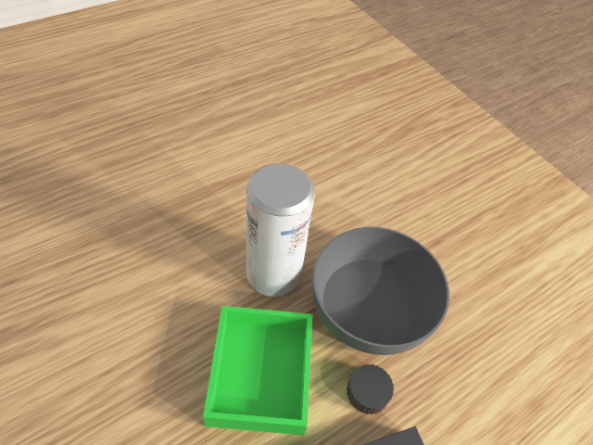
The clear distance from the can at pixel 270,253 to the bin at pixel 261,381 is 2.5 centimetres.
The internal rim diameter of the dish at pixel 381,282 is 11.9 centimetres.
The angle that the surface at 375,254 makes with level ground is 57 degrees.
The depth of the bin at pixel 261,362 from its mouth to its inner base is 2.3 centimetres.
